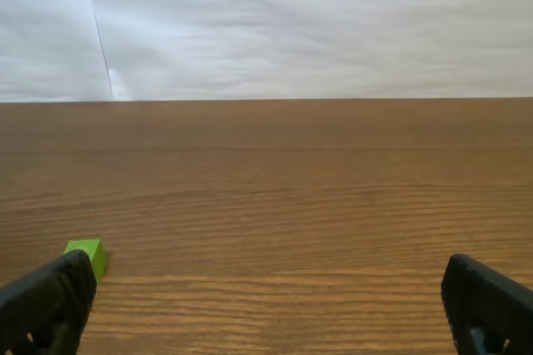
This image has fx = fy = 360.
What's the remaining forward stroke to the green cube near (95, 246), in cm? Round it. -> Something like 13 cm.
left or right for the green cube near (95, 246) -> Confirmed: left.
